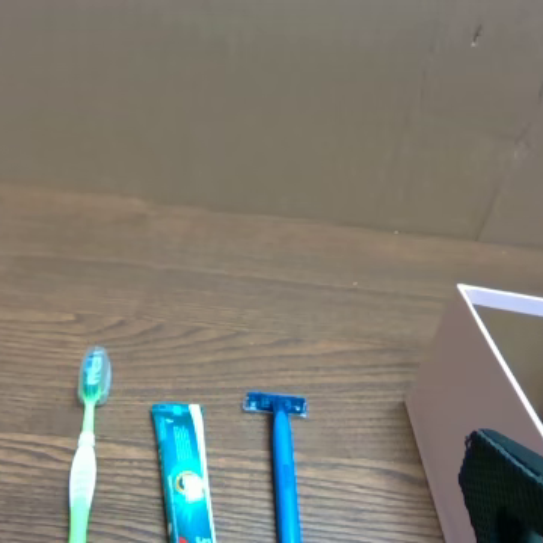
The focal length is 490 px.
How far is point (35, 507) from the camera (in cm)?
25.1
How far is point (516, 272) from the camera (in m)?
0.579
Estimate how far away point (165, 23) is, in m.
0.505
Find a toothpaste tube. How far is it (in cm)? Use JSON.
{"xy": [180, 423], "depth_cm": 30.1}
